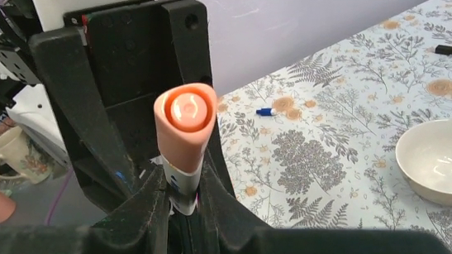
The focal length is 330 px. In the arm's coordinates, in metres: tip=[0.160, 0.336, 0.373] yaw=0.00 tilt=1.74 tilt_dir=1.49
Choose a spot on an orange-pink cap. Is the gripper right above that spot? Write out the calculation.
Orange-pink cap: at (184, 109)
Where the gripper would land: below the image
Gap right in the image ≈ 0.025 m
Gap up in the image ≈ -0.035 m (measured in the arm's xy plane; from this camera angle, the point appears above the landing spot)
Image right, in the arm's axes = (cos(yaw), sin(yaw)) = (cos(0.00), sin(0.00)) = (1.000, 0.000)
Image up, in the arm's axes = (-sin(yaw), cos(yaw)) = (0.000, 1.000)
Move = gap right × image right + gap up × image up = 0.025 × (1.000, 0.000) + (-0.035) × (0.000, 1.000) = (0.025, -0.035) m
Goal = tip + move = (0.160, 0.336) + (0.025, -0.035) = (0.185, 0.301) m
Length of the move = √(0.025² + (-0.035)²) = 0.043 m
Lined up (within 0.02 m)? 0.043 ≥ 0.02, so no
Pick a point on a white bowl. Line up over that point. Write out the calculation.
White bowl: at (423, 150)
Where the gripper would land: below the image
Gap right in the image ≈ 0.216 m
Gap up in the image ≈ 0.220 m
Image right, in the arm's axes = (cos(yaw), sin(yaw)) = (cos(0.00), sin(0.00)) = (1.000, 0.000)
Image up, in the arm's axes = (-sin(yaw), cos(yaw)) = (0.000, 1.000)
Move = gap right × image right + gap up × image up = 0.216 × (1.000, 0.000) + 0.220 × (0.000, 1.000) = (0.216, 0.220) m
Goal = tip + move = (0.160, 0.336) + (0.216, 0.220) = (0.376, 0.556) m
Length of the move = √(0.216² + 0.220²) = 0.308 m
Lined up already (within 0.02 m)? 0.308 ≥ 0.02, so no
